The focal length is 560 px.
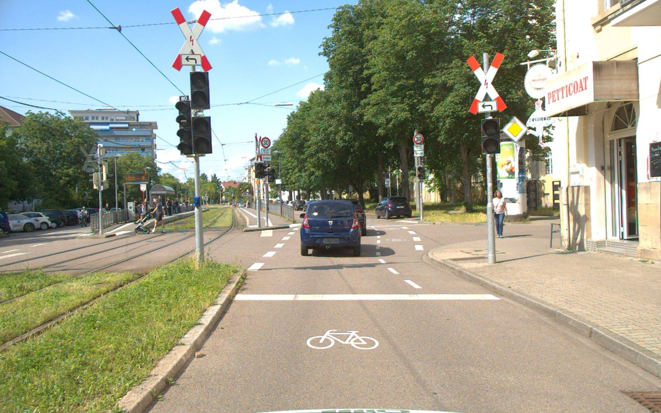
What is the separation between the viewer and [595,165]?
1308cm

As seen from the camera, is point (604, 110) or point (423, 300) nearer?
point (423, 300)

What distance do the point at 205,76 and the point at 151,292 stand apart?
16.7 feet

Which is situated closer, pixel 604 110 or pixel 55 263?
pixel 604 110

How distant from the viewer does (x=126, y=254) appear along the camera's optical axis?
55.1 feet

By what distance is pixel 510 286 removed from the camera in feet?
30.2

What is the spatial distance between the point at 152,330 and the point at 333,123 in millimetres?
42247

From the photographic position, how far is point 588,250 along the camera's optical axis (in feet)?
42.1

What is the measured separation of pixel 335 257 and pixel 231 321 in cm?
806

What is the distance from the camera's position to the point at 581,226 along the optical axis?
44.5ft

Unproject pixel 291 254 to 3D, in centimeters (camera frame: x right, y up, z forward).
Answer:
(-124, -137, 1551)

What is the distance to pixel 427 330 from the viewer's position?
6.53 meters

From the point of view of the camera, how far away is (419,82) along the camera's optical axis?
33304 millimetres

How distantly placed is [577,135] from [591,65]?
282 centimetres

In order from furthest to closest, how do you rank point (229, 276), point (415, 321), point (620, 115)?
point (620, 115) > point (229, 276) > point (415, 321)

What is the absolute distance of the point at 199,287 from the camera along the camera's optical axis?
8593 mm

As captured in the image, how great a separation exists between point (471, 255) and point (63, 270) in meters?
9.79

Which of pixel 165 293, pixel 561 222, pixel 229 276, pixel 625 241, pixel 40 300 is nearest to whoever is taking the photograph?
pixel 165 293

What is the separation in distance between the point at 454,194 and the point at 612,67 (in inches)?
2687

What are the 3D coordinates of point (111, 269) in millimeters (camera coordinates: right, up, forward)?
(-5155, -1450, 12777)

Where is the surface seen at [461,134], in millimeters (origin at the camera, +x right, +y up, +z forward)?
(7678, 4028, 33928)

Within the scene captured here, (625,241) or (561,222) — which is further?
(561,222)

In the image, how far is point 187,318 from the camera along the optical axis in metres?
6.39
